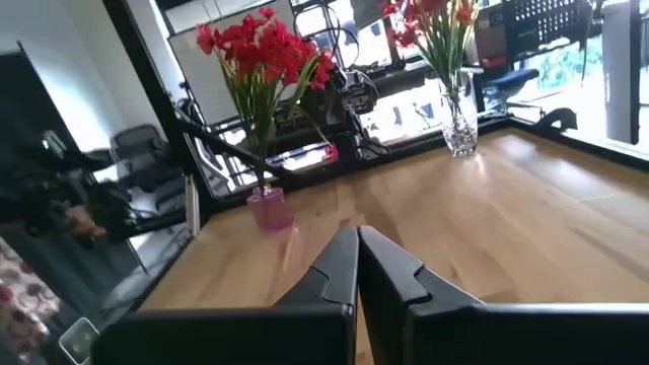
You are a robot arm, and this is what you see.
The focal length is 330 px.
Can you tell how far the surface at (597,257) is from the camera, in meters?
0.32
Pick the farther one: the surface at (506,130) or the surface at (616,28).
surface at (616,28)
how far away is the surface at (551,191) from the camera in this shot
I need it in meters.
0.45
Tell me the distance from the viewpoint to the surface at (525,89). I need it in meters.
3.19
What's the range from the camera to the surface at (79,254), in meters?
2.32
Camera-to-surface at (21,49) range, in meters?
2.21
